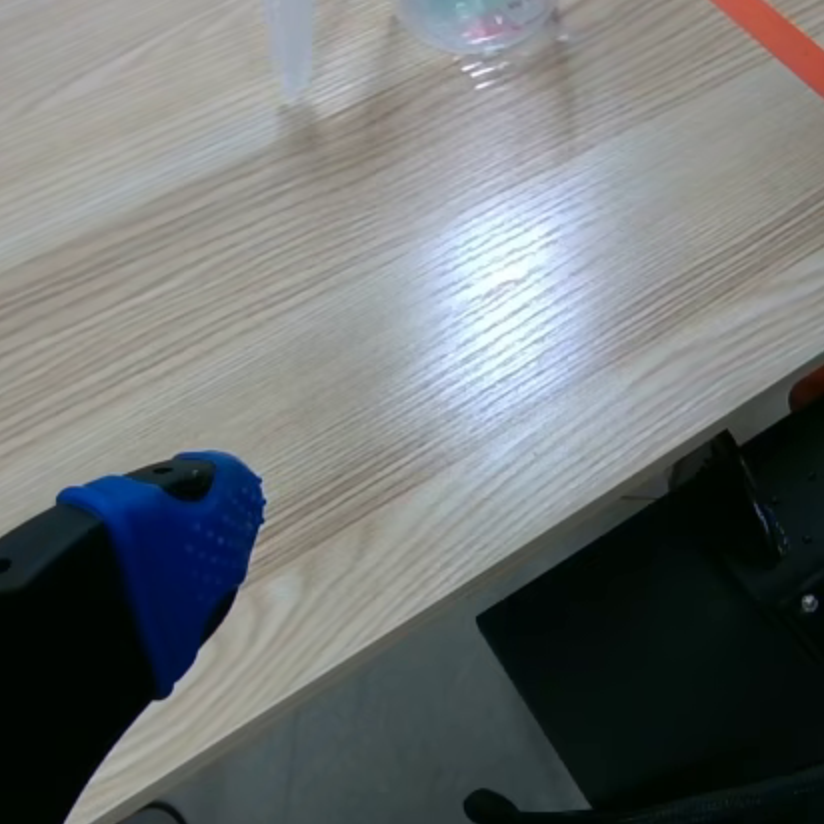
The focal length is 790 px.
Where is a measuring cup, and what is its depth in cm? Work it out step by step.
Position in the image: (461, 5)
Opposite edges: (395, 7), (555, 7)
Size in the image = 555 - 395 = 160 px
Actual size ~ 6.9 cm
Distance from the camera = focal length * actual size / size in the image = 790 * 6.9 / 160 = 34.1 cm
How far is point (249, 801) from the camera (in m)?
0.894
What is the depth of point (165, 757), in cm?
22.8
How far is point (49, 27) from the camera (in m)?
0.353
